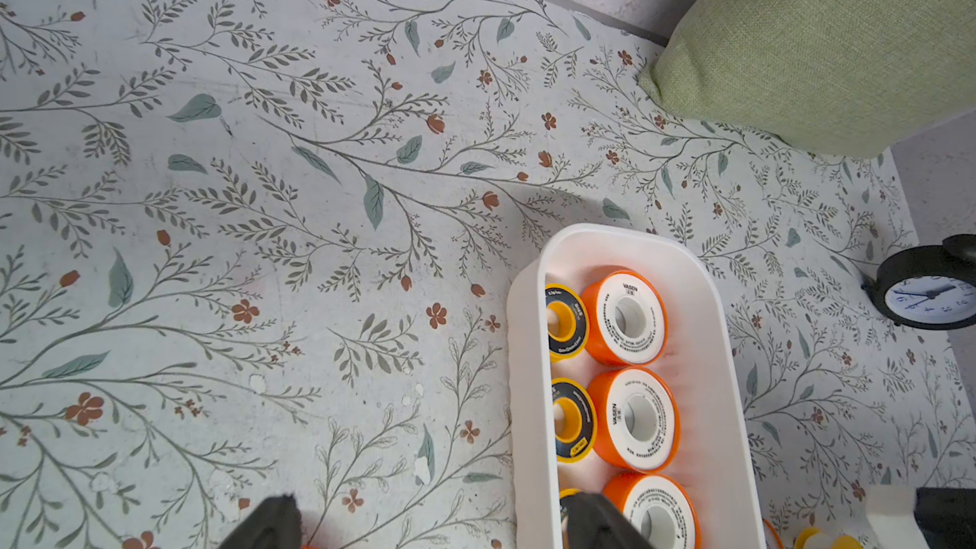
1. What is the position of the roll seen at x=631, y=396 in millimetres, measured from the camera along the axes x forward, y left, z up?
[317, -140, -83]
